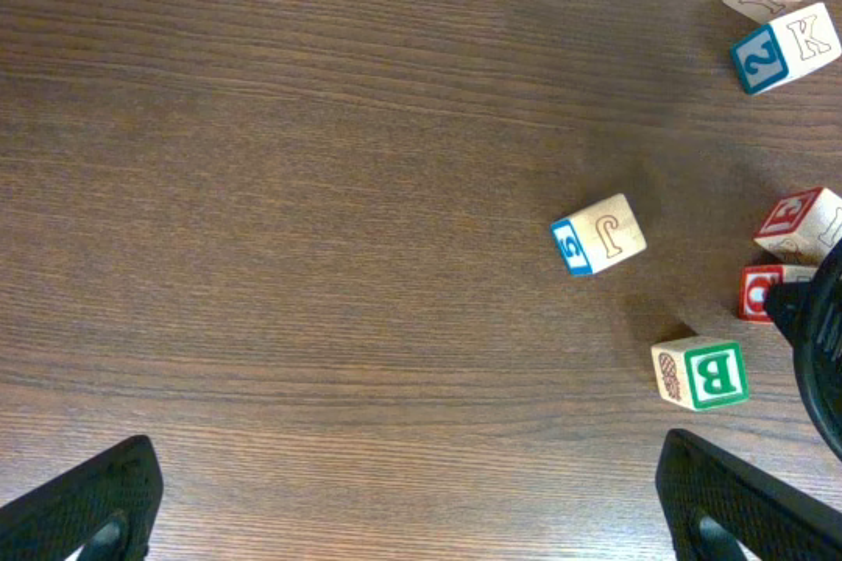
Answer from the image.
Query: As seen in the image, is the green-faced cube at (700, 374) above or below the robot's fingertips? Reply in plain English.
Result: In the image, the green-faced cube at (700, 374) is above the robot's fingertips.
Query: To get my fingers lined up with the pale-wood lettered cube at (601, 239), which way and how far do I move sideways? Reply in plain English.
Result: Looks like 9.1 centimetres right.
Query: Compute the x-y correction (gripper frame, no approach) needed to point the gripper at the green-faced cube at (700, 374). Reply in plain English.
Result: The alignment correction needed for the green-faced cube at (700, 374) in the gripper's frame is 14.1 centimetres right and 7.7 centimetres down.
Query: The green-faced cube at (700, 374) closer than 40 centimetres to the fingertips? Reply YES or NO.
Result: YES
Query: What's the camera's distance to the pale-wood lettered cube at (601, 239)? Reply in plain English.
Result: The pale-wood lettered cube at (601, 239) sits about 24.5 centimetres away.
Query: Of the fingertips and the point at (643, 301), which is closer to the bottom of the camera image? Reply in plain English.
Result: The fingertips are closer to the bottom edge than the point at (643, 301).
